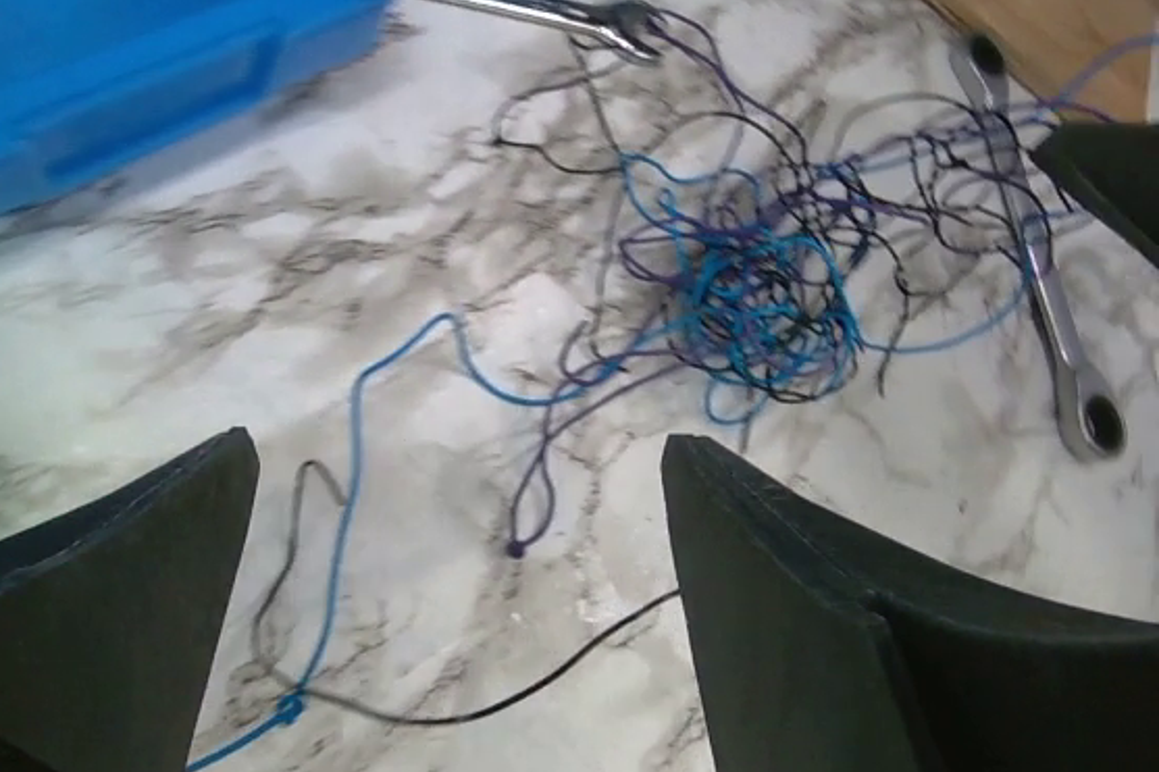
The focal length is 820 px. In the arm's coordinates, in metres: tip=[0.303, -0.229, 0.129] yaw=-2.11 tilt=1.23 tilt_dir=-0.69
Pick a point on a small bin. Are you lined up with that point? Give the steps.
Small bin: at (46, 11)
Spot straight below the gripper: (334, 526)
Error right in the image ~ -0.100 m
Error up in the image ~ 0.148 m
Image right, in the arm's axes = (cos(yaw), sin(yaw)) = (cos(-2.11), sin(-2.11)) = (-0.513, -0.858)
Image up, in the arm's axes = (-sin(yaw), cos(yaw)) = (0.858, -0.513)
Move = error right * image right + error up * image up = -0.100 * (-0.513, -0.858) + 0.148 * (0.858, -0.513) = (0.178, 0.010) m
Goal = tip + move = (0.303, -0.229) + (0.178, 0.010) = (0.481, -0.219) m
Distance to move = sqrt(0.178**2 + 0.010**2) = 0.178 m
Lined up (within 0.02 m)? 0.178 >= 0.02, so no
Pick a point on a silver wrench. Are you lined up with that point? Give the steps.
Silver wrench: at (1091, 427)
Spot straight below the gripper: (334, 526)
Error right in the image ~ 0.358 m
Error up in the image ~ 0.060 m
Image right, in the arm's axes = (cos(yaw), sin(yaw)) = (cos(-2.11), sin(-2.11)) = (-0.513, -0.858)
Image up, in the arm's axes = (-sin(yaw), cos(yaw)) = (0.858, -0.513)
Move = error right * image right + error up * image up = 0.358 * (-0.513, -0.858) + 0.060 * (0.858, -0.513) = (-0.132, -0.338) m
Goal = tip + move = (0.303, -0.229) + (-0.132, -0.338) = (0.171, -0.567) m
Distance to move = sqrt((-0.132)**2 + (-0.338)**2) = 0.363 m
Lined up (within 0.02 m)? 0.363 >= 0.02, so no
